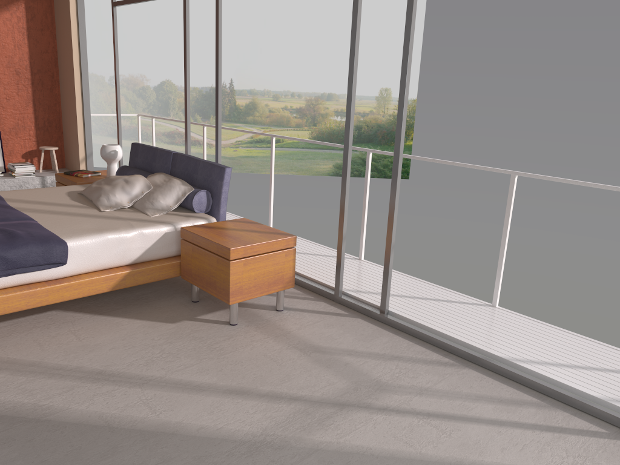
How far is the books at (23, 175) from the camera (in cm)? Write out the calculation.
Opposite edges: (8, 173), (35, 173)
Real span ≈ 35.0 cm
Span in pixels = 35 - 8 = 27 px
Focal length ≈ 540 px
Distance from the camera = focal length × real span / span in pixels = 540 × 35.0 / 27 = 700.0 cm
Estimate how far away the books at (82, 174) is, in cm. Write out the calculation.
Opposite edges: (63, 173), (101, 173)
Real span ≈ 40.4 cm
Span in pixels = 101 - 63 = 38 px
Distance from the camera = focal length × real span / span in pixels = 540 × 40.4 / 38 = 574.1 cm
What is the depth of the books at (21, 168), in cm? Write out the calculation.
Opposite edges: (7, 168), (35, 167)
Real span ≈ 36.6 cm
Span in pixels = √((35 - 7)² + (168 - 167)²) = 28 px
Distance from the camera = focal length × real span / span in pixels = 540 × 36.6 / 28 = 705.9 cm
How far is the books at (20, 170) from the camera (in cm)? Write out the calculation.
Opposite edges: (8, 170), (35, 170)
Real span ≈ 35.8 cm
Span in pixels = 35 - 8 = 27 px
Distance from the camera = focal length × real span / span in pixels = 540 × 35.8 / 27 = 716.0 cm
